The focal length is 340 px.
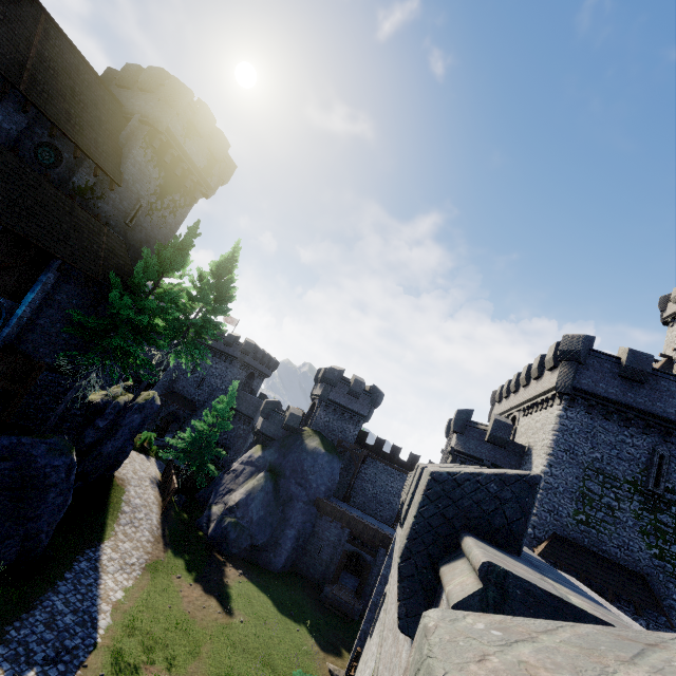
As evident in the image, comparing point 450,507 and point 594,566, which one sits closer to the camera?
point 450,507

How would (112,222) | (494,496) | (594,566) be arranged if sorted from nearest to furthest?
(494,496), (594,566), (112,222)

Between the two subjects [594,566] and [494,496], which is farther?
[594,566]

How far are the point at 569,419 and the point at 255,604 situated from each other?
22.7 m

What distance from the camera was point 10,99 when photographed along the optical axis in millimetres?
15859

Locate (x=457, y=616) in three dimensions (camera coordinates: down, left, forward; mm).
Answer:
(1366, -588, 1659)

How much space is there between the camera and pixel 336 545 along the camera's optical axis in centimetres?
2797

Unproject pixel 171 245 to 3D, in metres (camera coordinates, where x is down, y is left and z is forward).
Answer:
(-5.36, 9.64, 19.59)

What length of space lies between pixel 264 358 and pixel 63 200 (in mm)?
35877

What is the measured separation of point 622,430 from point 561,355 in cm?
532

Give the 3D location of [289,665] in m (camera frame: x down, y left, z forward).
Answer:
(17.04, 2.50, 17.56)

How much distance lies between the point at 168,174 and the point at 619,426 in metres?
34.1

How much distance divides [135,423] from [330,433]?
1865 centimetres

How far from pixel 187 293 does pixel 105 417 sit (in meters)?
9.29

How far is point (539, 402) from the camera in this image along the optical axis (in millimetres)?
24625

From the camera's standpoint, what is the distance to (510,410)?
1256 inches

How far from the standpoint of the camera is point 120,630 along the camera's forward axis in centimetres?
1530

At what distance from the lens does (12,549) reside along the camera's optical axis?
15.2 meters

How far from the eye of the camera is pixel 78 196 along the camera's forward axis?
64.8ft

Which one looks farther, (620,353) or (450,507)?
(620,353)

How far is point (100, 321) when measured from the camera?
59.0 feet

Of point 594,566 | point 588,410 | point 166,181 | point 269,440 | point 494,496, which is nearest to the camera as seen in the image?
point 494,496

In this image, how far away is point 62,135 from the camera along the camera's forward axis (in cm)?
1825
